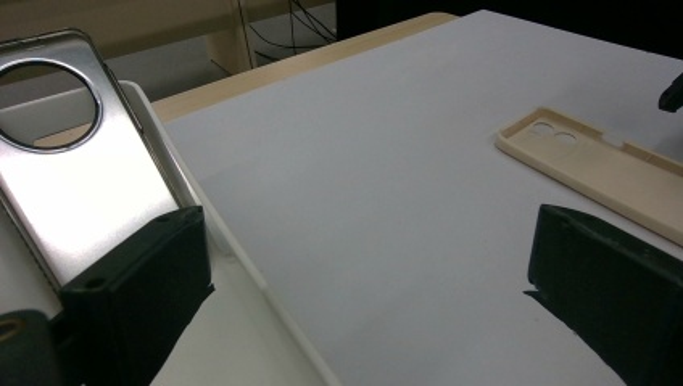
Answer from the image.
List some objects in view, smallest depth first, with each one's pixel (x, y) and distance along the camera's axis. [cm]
1. white plastic tray: [240, 333]; 19.7 cm
2. silver phone case: [73, 203]; 20.3 cm
3. beige phone case: [643, 185]; 27.6 cm

